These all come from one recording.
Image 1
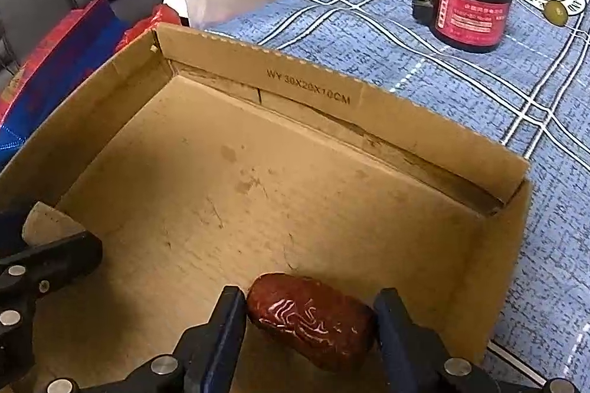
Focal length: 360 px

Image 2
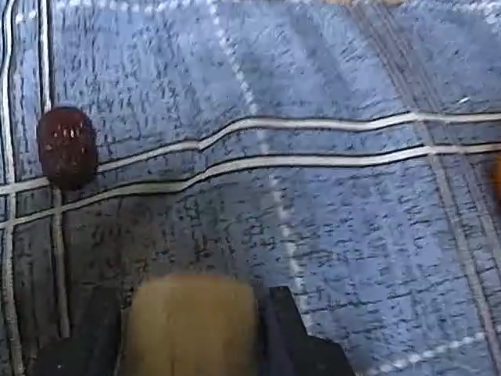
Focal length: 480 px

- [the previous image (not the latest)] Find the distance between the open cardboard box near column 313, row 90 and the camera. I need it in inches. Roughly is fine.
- Approximately 6 inches.
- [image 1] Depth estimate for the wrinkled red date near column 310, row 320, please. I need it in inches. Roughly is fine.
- 4 inches from the camera.
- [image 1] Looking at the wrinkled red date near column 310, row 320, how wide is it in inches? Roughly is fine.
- I'd estimate 1 inch.
